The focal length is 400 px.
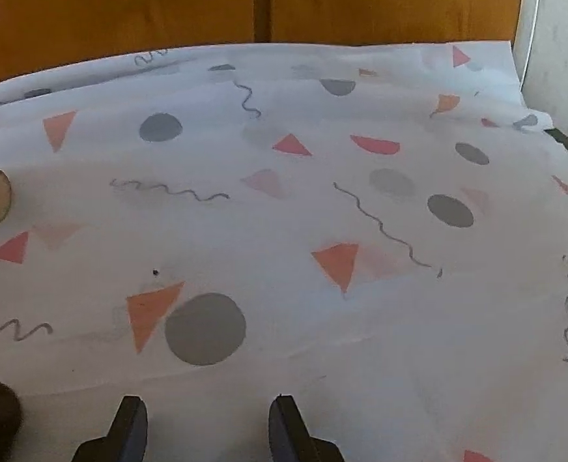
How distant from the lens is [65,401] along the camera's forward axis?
11.4cm

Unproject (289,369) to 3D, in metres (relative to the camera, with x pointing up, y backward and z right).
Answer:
(-0.048, -0.136, 0.003)

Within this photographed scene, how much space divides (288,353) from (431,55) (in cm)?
39.8

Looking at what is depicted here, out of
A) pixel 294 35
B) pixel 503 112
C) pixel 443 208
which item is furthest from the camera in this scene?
pixel 294 35

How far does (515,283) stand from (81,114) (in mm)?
286

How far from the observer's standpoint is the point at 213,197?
8.44 inches

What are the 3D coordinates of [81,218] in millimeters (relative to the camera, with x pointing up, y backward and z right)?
(9, -195, -107)

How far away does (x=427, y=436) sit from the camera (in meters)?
0.119

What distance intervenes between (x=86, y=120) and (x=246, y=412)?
0.735 feet

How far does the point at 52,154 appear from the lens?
243mm

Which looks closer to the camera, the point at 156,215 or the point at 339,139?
the point at 156,215

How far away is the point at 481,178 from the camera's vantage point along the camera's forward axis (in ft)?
0.885

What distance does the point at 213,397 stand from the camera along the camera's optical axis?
124 mm

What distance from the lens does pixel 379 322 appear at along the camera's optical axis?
0.157 m

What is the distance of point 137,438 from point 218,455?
28mm

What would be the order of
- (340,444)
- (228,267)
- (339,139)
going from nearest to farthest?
(340,444) < (228,267) < (339,139)

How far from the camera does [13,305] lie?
146 millimetres

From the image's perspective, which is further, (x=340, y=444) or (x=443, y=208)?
(x=443, y=208)

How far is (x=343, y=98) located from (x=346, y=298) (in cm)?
18.4

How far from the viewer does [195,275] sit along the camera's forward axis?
0.168 meters

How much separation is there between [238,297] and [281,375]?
1.58 inches

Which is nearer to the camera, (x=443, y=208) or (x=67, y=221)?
(x=67, y=221)

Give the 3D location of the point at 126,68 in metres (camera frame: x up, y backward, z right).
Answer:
(0.168, -0.356, -0.147)
